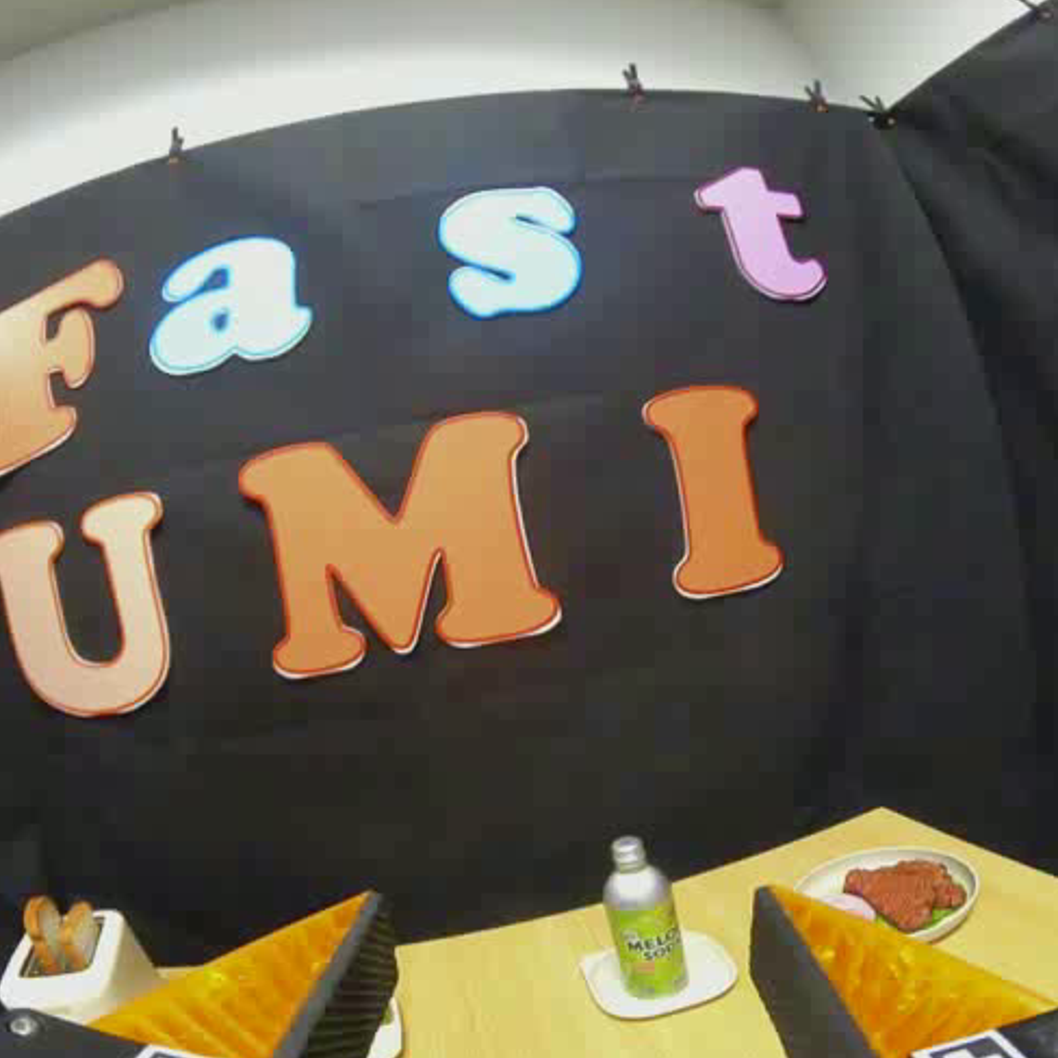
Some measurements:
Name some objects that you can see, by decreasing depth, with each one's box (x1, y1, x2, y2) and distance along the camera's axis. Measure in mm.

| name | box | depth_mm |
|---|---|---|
| pink letter | [694, 167, 826, 301] | 981 |
| orange letter | [642, 386, 783, 601] | 927 |
| blue letter | [438, 186, 581, 317] | 894 |
| orange letter | [238, 412, 562, 679] | 855 |
| blue letter | [150, 236, 312, 375] | 818 |
| white plate with food | [796, 848, 980, 941] | 587 |
| green bottle | [603, 837, 687, 999] | 552 |

